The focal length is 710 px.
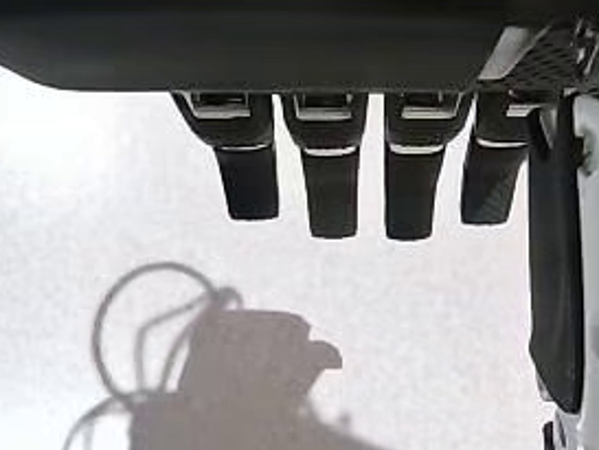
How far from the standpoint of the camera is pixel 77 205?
514mm

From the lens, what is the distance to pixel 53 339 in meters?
0.478

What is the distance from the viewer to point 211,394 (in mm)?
482

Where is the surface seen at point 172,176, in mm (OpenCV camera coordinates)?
(-90, -34, 534)

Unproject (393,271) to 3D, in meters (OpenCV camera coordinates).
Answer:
(0.073, 0.036, 0.540)

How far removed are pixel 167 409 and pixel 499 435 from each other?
239mm

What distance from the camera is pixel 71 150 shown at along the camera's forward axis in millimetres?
528

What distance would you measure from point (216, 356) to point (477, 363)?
0.639 feet

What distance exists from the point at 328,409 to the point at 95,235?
19.9cm

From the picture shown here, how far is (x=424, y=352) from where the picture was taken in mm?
521

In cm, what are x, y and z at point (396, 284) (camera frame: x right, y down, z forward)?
(7.4, 4.5, 53.7)

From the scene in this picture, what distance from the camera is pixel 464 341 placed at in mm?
530

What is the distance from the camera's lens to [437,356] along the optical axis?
0.522m

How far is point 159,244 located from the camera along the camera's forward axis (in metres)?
0.513

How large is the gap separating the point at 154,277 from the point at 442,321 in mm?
212

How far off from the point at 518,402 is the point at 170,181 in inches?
12.10

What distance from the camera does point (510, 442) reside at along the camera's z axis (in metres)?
0.507

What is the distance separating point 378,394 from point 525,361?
124 millimetres
